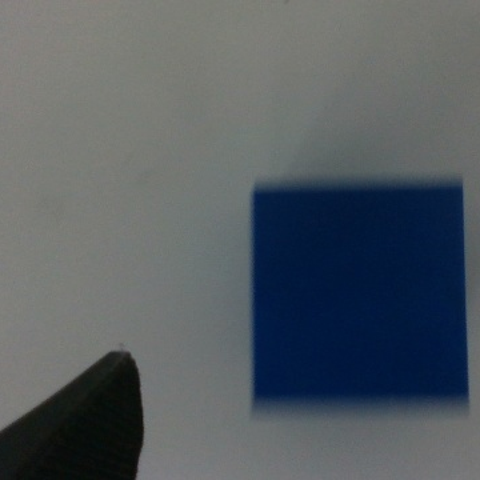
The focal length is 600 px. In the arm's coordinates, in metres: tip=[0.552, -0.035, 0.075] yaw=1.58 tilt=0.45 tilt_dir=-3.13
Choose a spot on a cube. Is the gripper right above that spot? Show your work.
Cube: at (360, 294)
Where the gripper would land: (315, 392)
Error right in the image ≈ 0.010 m
Error up in the image ≈ 0.022 m
Image right, in the arm's axes = (cos(yaw), sin(yaw)) = (cos(1.58), sin(1.58)) = (-0.009, 1.000)
Image up, in the arm's axes = (-sin(yaw), cos(yaw)) = (-1.000, -0.009)
Move = error right × image right + error up × image up = 0.010 × (-0.009, 1.000) + 0.022 × (-1.000, -0.009) = (-0.022, 0.010) m
Target = tip + move = (0.552, -0.035) + (-0.022, 0.010) = (0.530, -0.025) m
Distance to move = √((-0.022)² + 0.010²) = 0.024 m
Lined up (within 0.02 m)? 0.024 ≥ 0.02, so no
